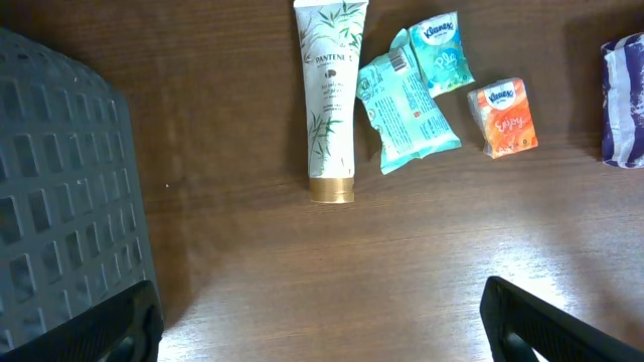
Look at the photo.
Which should a helper touch first if told to work through the objects from right to left in this photo, the Pantene tube or the orange pack?
[A] the Pantene tube
[B] the orange pack
[B] the orange pack
Suppose the photo fades out column by column, beginning on the left. Is the orange pack gone before the middle of the picture?
[A] no
[B] yes
[A] no
Turn the image a quarter turn counterclockwise. Which of the teal wipes packet located at (408, 120) or the Pantene tube would then be further right?
[A] the teal wipes packet
[B] the Pantene tube
[A] the teal wipes packet
